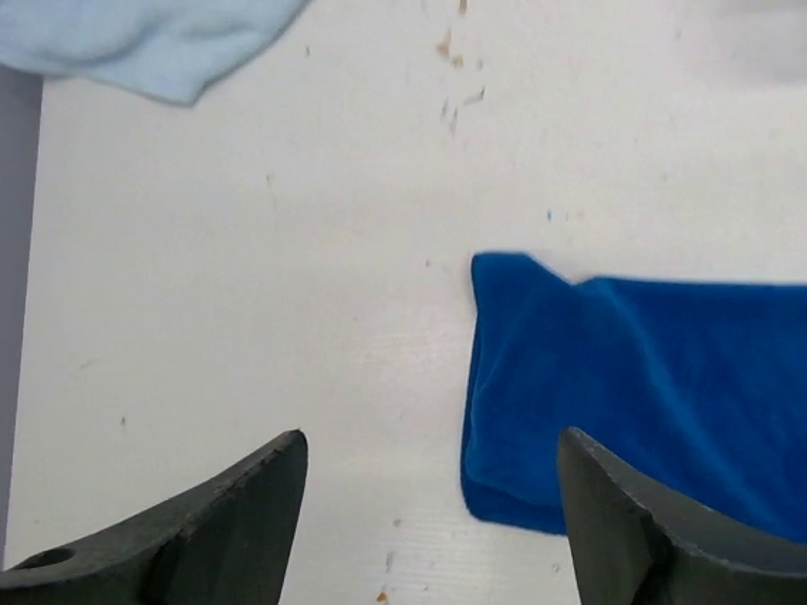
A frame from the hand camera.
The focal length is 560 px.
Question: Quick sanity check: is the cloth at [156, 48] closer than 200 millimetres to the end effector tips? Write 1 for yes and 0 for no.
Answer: 0

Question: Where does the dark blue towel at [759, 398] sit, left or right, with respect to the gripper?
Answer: Right.

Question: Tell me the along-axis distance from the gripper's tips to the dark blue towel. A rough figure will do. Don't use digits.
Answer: Ninety-two millimetres.

